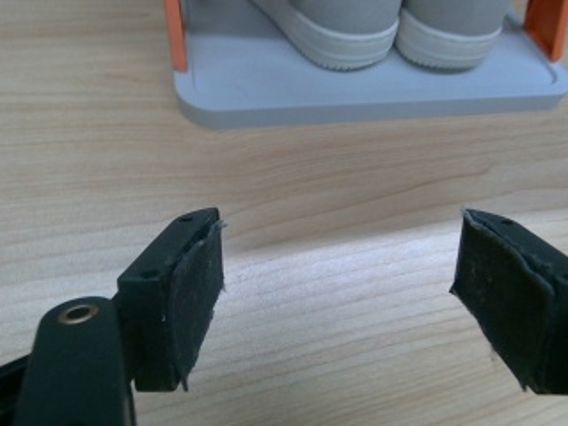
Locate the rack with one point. 354,91
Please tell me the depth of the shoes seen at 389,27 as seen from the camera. about 20.8 centimetres
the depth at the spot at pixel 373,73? about 22.3 centimetres
